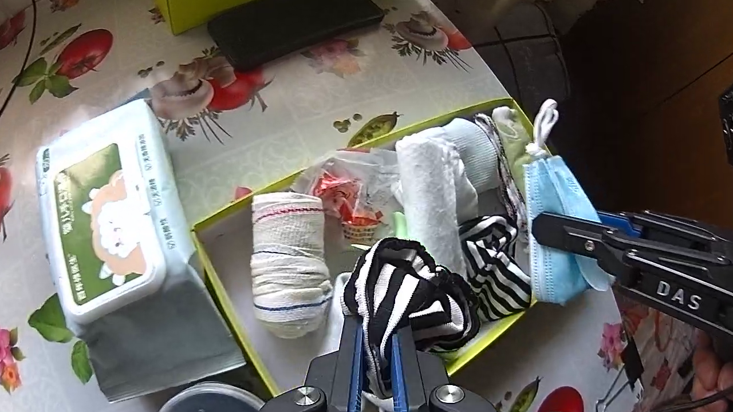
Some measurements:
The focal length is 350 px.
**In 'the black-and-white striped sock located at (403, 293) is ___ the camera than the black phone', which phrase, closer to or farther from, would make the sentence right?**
closer to

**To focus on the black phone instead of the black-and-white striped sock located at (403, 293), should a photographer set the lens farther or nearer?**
farther

